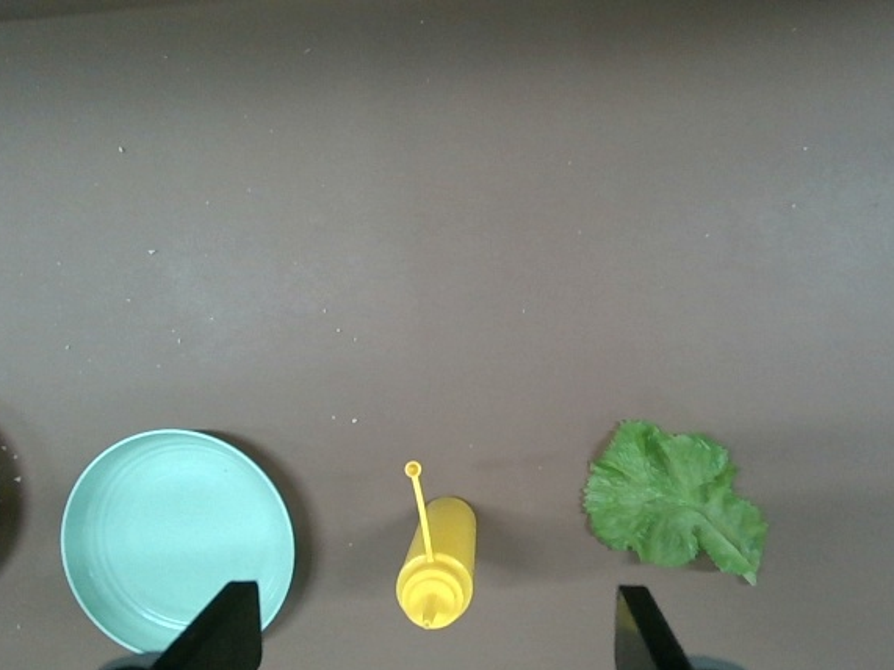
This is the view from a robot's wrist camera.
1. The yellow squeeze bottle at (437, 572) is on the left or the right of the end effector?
left
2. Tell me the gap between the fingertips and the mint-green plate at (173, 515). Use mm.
444
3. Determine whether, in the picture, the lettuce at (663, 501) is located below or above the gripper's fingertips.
above
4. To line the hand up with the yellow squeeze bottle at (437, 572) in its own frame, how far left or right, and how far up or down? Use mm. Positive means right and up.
(-16, -81)
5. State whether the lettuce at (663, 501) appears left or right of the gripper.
right
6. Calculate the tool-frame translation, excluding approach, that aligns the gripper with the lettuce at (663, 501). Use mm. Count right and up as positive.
(160, -79)
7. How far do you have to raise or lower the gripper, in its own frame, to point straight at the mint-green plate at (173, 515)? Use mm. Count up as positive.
-100
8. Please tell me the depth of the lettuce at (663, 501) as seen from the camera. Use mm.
494
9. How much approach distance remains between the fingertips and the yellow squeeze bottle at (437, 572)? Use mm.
195
